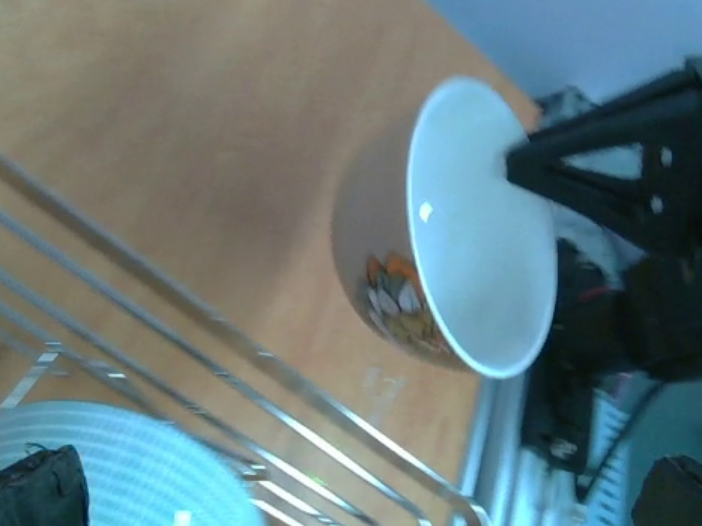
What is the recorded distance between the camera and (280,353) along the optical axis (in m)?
0.342

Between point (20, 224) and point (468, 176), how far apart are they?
214 mm

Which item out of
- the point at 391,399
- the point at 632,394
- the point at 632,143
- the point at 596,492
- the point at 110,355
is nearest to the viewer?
the point at 632,143

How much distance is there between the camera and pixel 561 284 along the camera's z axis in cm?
49.8

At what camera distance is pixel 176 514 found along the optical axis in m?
0.165

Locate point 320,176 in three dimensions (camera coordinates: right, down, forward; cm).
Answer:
(-2.1, -5.9, 40.6)

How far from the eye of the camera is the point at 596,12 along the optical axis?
0.582 meters

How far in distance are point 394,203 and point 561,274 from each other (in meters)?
0.354

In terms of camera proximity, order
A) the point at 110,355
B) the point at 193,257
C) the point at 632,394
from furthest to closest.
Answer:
1. the point at 632,394
2. the point at 193,257
3. the point at 110,355

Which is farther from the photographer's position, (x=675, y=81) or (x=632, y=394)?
(x=632, y=394)

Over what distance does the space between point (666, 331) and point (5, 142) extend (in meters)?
0.401

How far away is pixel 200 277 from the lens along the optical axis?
13.05 inches

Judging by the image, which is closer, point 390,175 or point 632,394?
point 390,175

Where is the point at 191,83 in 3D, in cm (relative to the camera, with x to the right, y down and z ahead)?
(-10.0, -11.3, 37.3)

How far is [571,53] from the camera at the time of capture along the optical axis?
24.46 inches

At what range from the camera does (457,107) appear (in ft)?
0.791

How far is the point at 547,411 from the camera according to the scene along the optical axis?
43.4 centimetres

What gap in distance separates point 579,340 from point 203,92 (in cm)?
31.9

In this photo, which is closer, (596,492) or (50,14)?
(50,14)

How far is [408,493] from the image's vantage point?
359 mm

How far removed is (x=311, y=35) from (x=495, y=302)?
0.929 ft

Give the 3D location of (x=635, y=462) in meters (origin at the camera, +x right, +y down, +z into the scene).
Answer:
(0.241, 0.169, 0.490)

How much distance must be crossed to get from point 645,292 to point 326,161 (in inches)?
9.19
